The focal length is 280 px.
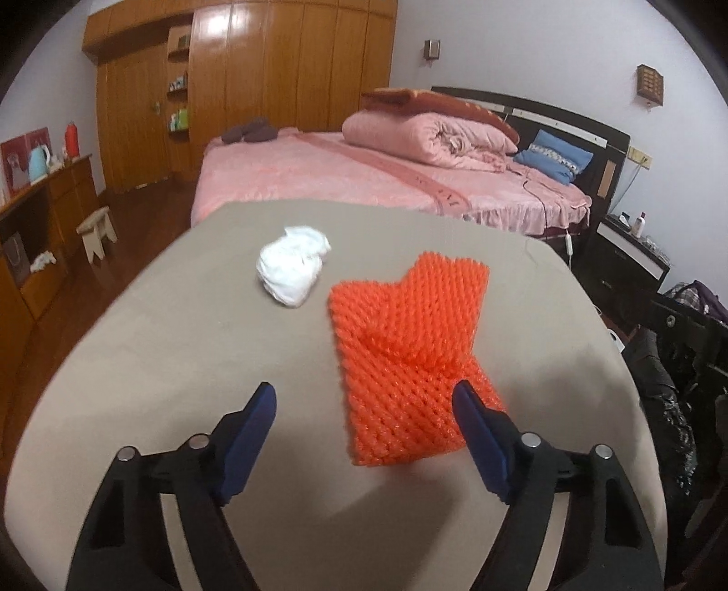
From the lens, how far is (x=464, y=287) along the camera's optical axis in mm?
211

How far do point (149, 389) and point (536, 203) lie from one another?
1239mm

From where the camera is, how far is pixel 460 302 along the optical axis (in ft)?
0.651

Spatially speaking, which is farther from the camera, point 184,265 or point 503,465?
point 184,265

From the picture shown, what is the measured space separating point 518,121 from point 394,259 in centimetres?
208.2

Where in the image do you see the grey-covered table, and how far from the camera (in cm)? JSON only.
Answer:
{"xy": [181, 345], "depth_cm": 18.0}

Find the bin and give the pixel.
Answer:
(668, 409)

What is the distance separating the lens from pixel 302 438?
0.143 meters

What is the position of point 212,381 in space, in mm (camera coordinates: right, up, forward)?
(-101, -48, 162)

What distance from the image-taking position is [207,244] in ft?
0.960

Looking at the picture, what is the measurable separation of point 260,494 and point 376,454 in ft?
0.215

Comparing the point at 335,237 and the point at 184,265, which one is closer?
the point at 184,265

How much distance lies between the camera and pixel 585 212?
3.795ft

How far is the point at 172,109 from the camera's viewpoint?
1816 mm

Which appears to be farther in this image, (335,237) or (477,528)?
(335,237)

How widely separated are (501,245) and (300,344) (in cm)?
30.4

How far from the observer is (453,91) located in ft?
6.051

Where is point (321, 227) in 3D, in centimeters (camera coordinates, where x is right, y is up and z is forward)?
(-5.3, 10.2, 33.4)

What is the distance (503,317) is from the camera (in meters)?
0.235

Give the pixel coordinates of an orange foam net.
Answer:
(409,345)

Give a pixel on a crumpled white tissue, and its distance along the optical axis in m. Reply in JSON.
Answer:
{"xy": [290, 265], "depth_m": 0.216}
